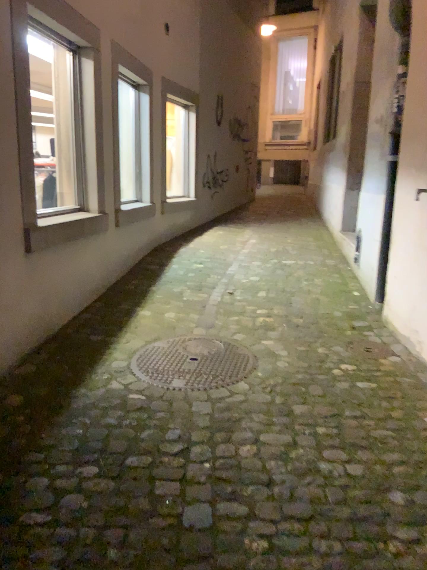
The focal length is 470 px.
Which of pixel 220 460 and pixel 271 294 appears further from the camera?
pixel 271 294

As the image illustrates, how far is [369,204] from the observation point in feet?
12.3

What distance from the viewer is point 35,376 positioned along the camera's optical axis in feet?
8.06

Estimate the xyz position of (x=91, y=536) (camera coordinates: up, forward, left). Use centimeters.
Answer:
(-81, 148, 38)

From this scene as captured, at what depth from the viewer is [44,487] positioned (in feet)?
5.53

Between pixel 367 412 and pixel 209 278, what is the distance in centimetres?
225

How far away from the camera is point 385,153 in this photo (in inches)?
131

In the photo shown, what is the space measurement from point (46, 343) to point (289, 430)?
1580 millimetres

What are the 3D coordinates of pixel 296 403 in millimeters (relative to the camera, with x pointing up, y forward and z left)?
(-583, 2221, -390)

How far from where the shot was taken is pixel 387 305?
3.18 meters

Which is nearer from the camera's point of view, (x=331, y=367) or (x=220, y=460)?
(x=220, y=460)

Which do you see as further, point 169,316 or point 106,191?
point 106,191

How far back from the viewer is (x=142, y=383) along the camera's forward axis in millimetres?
2410

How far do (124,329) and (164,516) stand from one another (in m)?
1.65

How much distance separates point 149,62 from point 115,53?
842mm

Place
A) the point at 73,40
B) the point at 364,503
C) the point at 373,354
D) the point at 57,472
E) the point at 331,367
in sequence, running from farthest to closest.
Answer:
the point at 73,40 > the point at 373,354 > the point at 331,367 > the point at 57,472 > the point at 364,503

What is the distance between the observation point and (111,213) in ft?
12.4

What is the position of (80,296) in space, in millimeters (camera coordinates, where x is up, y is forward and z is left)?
(-123, 3342, 936)

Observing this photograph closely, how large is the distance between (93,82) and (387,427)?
2959 mm

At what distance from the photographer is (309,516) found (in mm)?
1547

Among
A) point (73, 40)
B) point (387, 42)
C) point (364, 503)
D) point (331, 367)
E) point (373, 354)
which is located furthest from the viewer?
point (387, 42)

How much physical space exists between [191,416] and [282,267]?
2625mm

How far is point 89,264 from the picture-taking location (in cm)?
346
